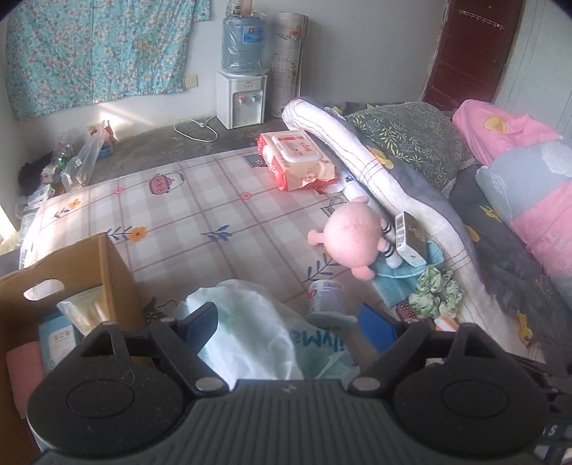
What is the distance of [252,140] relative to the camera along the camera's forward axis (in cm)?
152.9

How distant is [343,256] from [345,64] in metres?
2.05

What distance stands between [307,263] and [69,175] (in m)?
1.45

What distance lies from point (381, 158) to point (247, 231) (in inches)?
11.10

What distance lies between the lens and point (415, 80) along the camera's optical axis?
2150 millimetres

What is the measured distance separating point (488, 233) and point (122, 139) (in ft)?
6.50

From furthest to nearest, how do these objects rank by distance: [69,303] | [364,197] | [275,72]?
[275,72] → [364,197] → [69,303]

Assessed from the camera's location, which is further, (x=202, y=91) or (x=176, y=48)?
(x=202, y=91)

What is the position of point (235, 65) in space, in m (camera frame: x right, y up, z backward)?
(-0.313, 1.055, -1.298)

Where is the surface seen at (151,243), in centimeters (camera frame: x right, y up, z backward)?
(-22.7, 0.2, -40.0)

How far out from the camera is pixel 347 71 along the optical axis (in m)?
1.81

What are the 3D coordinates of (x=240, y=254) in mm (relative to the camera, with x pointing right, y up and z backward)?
(-74, -16, -407)

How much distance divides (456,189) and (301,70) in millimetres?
1621

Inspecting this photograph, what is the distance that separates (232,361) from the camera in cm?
20.2

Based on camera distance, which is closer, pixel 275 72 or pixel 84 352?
pixel 84 352

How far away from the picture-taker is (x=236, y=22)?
1081 mm

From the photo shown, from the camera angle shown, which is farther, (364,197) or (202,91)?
(202,91)

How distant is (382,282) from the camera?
382 millimetres

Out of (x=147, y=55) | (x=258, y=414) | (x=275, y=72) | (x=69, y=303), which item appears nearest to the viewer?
(x=258, y=414)

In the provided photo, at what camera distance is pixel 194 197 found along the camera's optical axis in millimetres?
476

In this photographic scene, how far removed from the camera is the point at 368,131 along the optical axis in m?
0.53

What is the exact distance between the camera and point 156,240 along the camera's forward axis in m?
0.41

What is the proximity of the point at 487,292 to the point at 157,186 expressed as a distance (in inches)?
25.13
